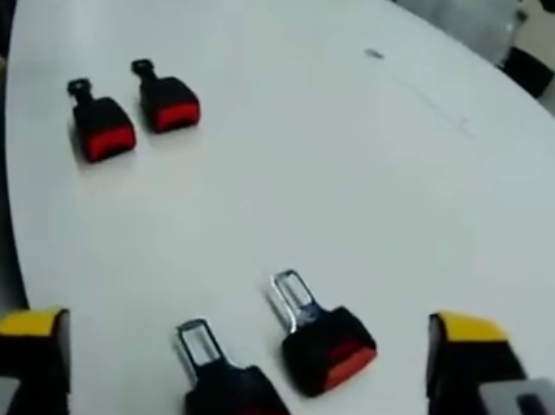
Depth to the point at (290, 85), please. 41.0 cm
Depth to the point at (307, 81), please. 42.9 cm
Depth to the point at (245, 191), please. 28.4 cm
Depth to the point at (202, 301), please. 21.6 cm
